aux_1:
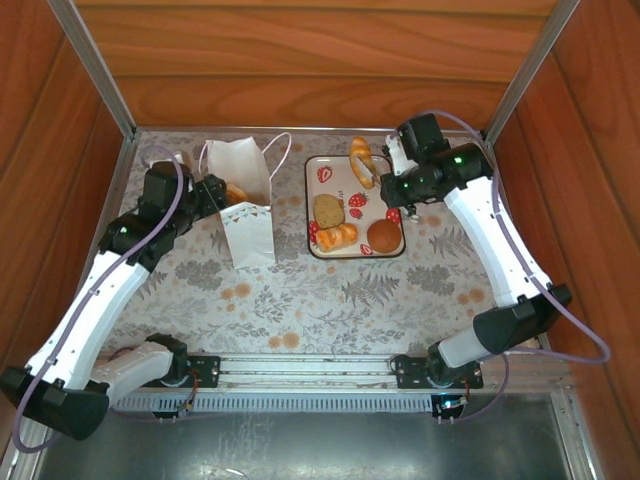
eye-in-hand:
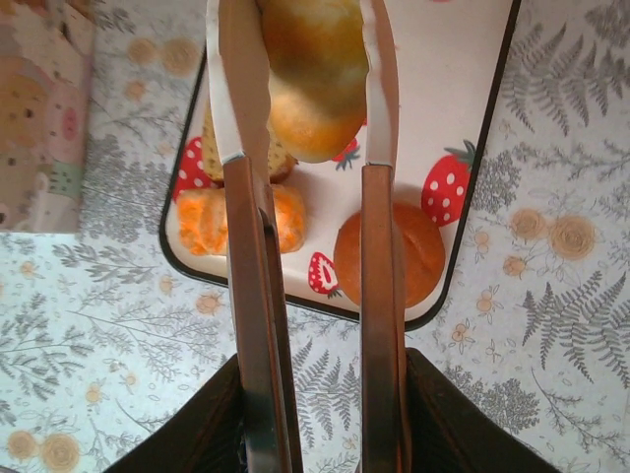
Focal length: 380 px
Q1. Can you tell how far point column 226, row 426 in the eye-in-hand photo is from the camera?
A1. 6.9 cm.

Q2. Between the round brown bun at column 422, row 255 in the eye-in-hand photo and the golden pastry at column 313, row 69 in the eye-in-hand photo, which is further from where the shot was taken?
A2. The round brown bun.

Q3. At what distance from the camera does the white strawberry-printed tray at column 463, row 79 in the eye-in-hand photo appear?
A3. 34.6 cm.

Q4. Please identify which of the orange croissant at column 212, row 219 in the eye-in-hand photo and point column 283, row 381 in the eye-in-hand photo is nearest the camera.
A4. Point column 283, row 381 in the eye-in-hand photo.

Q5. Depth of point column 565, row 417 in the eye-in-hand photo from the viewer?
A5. 33.9 cm.

